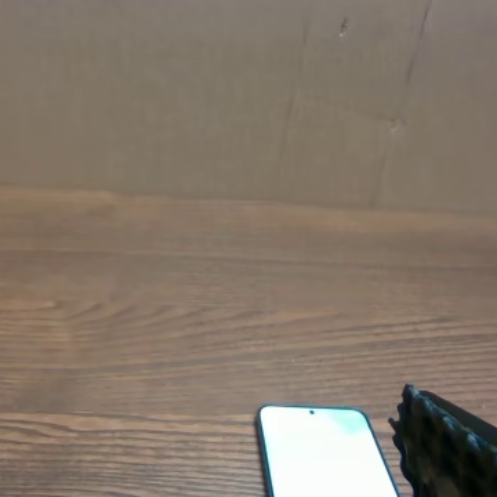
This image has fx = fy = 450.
Q: pointing at the phone: required horizontal and vertical move
[centimetres] No need to be exact.
A: Right by 8 cm, then down by 17 cm.
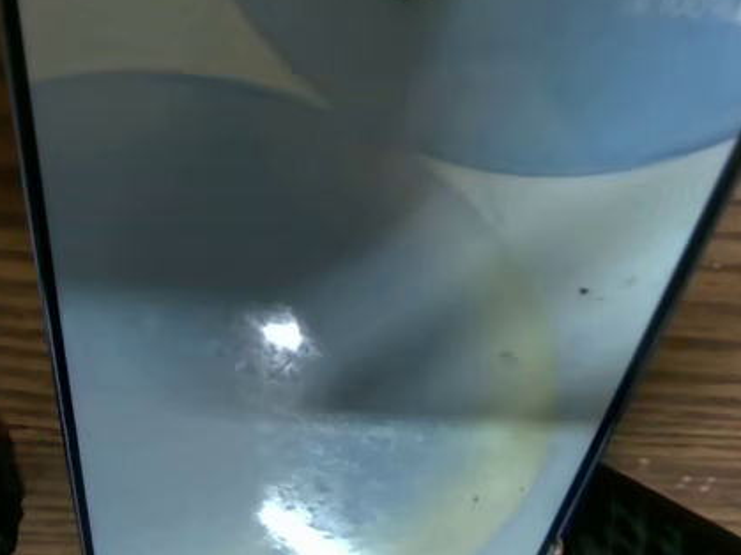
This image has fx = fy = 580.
Q: pointing at the phone: required horizontal and vertical move
[centimetres] No need to be exact.
A: Right by 1 cm, then up by 6 cm.
